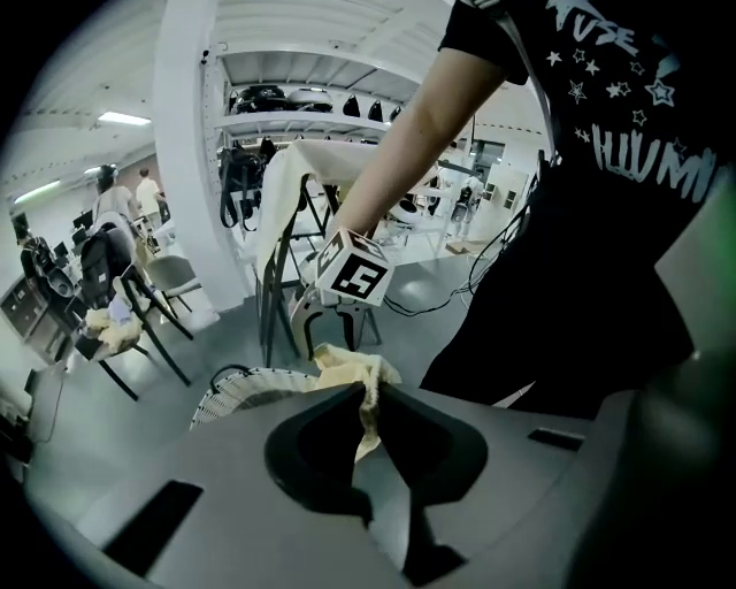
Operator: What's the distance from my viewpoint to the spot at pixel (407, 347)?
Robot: Its depth is about 41.3 in.
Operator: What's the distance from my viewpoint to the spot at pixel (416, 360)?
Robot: Its depth is about 38.8 in.
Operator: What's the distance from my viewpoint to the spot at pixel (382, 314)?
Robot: Its depth is about 48.6 in.
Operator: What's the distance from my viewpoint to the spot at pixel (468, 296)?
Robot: Its depth is about 58.4 in.
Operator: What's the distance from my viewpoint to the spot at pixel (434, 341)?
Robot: Its depth is about 43.2 in.
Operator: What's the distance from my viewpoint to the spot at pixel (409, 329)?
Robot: Its depth is about 45.5 in.
